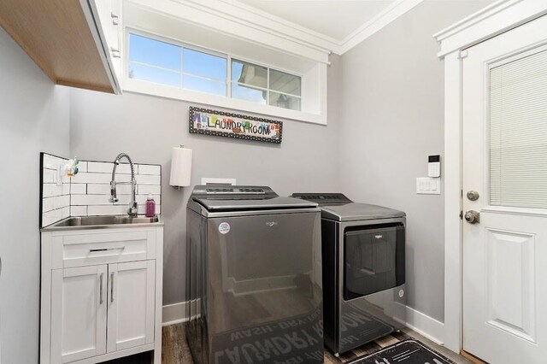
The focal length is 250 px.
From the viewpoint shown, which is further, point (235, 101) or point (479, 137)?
point (235, 101)

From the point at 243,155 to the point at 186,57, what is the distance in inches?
42.0

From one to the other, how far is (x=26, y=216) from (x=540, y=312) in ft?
8.88

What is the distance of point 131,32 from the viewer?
209 centimetres

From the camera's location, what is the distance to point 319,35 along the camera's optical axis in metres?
2.63

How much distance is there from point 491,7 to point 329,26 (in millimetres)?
1335

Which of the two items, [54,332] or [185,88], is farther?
[185,88]

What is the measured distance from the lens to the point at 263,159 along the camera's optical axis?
2391 millimetres

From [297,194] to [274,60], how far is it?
148cm

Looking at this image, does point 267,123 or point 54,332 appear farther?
point 267,123

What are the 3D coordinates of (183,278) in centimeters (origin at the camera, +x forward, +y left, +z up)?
(205, 75, -80)

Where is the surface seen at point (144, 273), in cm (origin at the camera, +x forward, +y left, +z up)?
(145, 76, -54)

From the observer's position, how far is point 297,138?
2574 millimetres

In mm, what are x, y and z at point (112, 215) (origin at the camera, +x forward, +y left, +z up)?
(1786, 1163, -244)

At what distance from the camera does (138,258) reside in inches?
56.6

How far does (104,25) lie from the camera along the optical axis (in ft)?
3.42

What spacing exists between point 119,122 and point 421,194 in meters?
2.40

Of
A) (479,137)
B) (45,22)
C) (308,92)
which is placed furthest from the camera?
(308,92)

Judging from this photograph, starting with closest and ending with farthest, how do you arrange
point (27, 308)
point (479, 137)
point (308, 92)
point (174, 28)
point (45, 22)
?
1. point (45, 22)
2. point (27, 308)
3. point (479, 137)
4. point (174, 28)
5. point (308, 92)

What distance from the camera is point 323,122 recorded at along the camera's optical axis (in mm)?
2709

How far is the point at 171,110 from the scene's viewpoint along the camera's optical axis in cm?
202

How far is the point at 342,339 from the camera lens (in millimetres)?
1646

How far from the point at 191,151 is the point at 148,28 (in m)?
1.18
